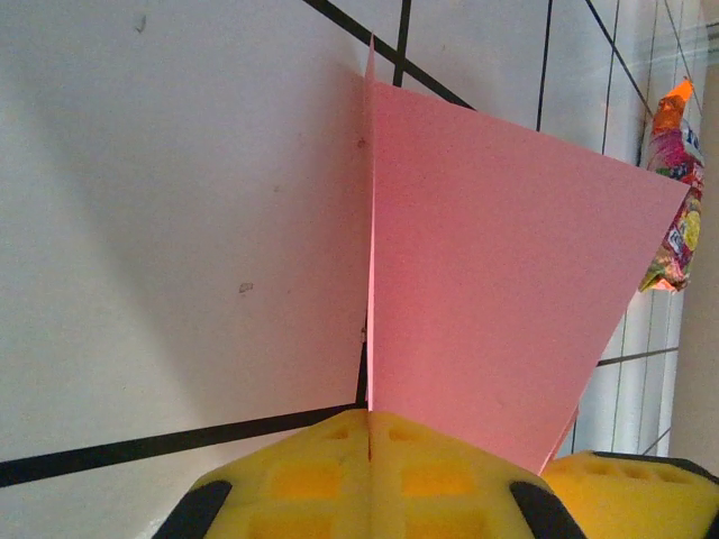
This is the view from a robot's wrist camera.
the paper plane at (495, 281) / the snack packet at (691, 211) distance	30.5 cm
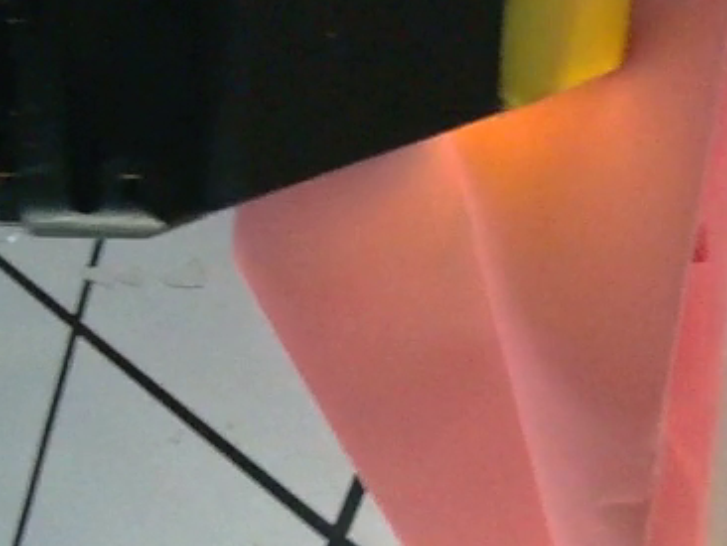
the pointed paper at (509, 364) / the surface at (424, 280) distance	2.3 cm
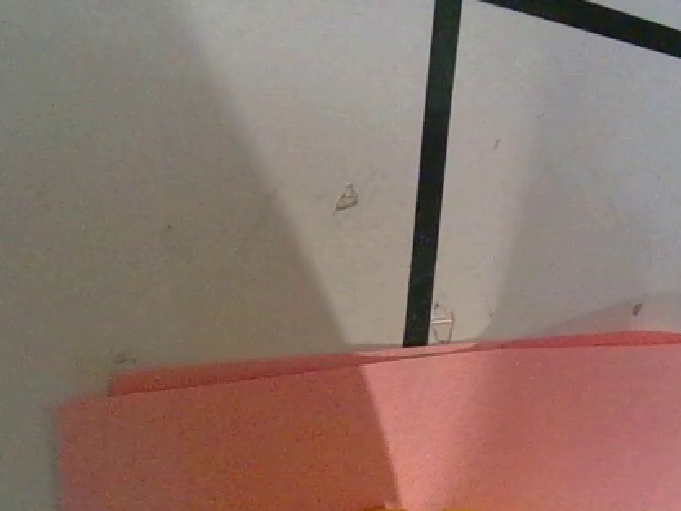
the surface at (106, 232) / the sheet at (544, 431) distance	7.0 cm
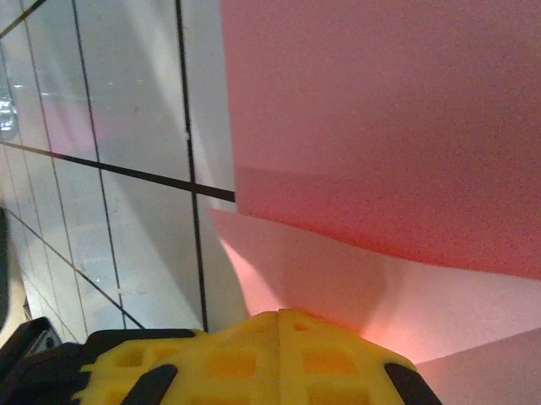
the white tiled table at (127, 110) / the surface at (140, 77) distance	2.2 cm
